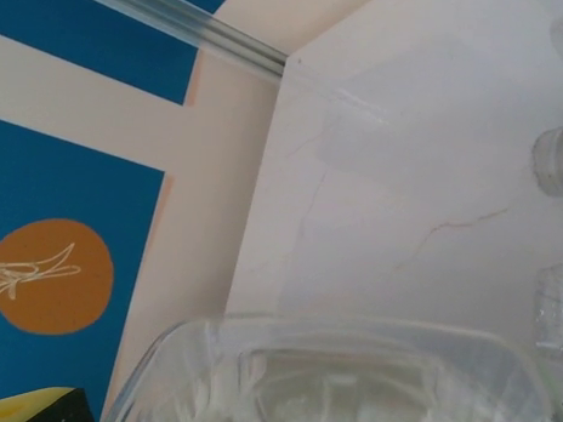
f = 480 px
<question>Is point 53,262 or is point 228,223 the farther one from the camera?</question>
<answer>Point 228,223.</answer>
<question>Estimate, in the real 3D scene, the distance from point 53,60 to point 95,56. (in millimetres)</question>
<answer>54 millimeters.</answer>
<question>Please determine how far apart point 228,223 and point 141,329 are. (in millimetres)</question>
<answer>210 millimeters.</answer>
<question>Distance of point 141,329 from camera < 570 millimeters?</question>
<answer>No.</answer>
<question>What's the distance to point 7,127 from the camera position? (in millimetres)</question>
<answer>657 millimeters.</answer>
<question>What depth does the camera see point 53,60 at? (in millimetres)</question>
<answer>686 millimeters.</answer>
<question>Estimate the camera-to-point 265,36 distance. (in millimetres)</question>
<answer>771 millimeters.</answer>
